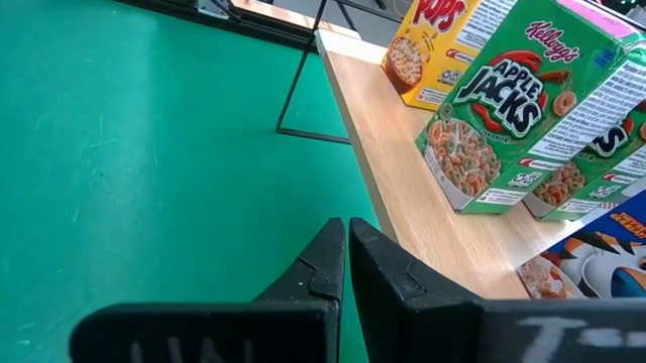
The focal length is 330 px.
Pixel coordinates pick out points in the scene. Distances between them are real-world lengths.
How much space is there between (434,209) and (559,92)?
0.093 metres

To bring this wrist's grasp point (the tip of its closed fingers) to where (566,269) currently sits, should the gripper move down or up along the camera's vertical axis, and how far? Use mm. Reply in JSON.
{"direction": "down", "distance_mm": 28}

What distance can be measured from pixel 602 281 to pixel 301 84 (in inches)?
18.59

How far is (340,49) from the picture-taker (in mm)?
331

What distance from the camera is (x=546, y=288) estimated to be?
0.182 metres

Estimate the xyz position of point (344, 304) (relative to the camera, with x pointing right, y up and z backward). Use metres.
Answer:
(0.020, -0.113, -0.308)

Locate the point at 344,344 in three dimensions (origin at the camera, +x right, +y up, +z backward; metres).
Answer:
(0.018, -0.138, -0.282)

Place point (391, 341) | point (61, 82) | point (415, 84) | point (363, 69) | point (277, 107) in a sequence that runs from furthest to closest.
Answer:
point (277, 107)
point (61, 82)
point (363, 69)
point (415, 84)
point (391, 341)

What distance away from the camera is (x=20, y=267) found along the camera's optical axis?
0.233 metres

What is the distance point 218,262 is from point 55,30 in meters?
0.385

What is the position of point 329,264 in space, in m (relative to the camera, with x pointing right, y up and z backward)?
(0.001, -0.018, -0.073)

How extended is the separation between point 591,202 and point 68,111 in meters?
0.477

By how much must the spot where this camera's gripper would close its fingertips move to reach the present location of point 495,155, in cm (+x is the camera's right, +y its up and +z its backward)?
(9.1, 3.4, -8.6)

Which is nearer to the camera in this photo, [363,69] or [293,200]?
[363,69]

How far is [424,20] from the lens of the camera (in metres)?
0.283

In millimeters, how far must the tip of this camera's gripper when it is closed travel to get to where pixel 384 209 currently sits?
95

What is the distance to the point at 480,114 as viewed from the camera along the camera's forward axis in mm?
207

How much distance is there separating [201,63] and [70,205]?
0.289m

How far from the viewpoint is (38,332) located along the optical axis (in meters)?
0.213

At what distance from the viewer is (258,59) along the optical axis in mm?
552

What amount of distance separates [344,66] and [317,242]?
258 mm

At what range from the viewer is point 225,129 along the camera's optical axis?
40.7cm

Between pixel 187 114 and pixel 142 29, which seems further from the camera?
pixel 142 29

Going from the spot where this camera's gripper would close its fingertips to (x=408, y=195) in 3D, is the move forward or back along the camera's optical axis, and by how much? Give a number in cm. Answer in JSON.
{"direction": "forward", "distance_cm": 10.5}

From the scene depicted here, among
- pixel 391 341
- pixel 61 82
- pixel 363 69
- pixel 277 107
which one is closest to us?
pixel 391 341

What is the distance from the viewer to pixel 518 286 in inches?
7.61
